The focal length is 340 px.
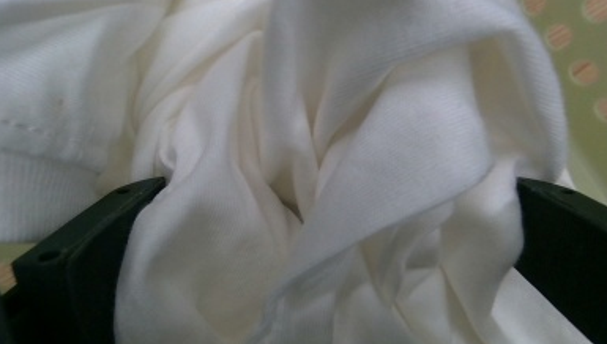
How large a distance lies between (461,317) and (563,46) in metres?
0.100

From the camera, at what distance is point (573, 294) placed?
72 mm

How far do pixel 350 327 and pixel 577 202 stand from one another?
57 millimetres

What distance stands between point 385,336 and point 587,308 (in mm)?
41

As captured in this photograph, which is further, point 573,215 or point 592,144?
point 592,144

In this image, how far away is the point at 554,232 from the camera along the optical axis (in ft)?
0.246

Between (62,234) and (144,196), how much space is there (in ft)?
0.060

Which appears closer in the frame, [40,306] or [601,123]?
[40,306]

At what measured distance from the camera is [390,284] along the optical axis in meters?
0.081

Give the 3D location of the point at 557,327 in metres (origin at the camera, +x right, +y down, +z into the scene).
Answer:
(0.066, 0.040, 0.089)

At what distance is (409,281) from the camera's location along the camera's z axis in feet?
0.270

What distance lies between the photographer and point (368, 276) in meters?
0.081

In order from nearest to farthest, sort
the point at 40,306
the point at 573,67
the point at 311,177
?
the point at 40,306 < the point at 311,177 < the point at 573,67

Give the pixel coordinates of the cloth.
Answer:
(323, 171)

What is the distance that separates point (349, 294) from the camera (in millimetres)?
79

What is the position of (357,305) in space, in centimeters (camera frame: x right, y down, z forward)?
(1.2, 3.1, 7.9)

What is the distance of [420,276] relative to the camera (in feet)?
0.273

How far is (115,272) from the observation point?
6.8cm
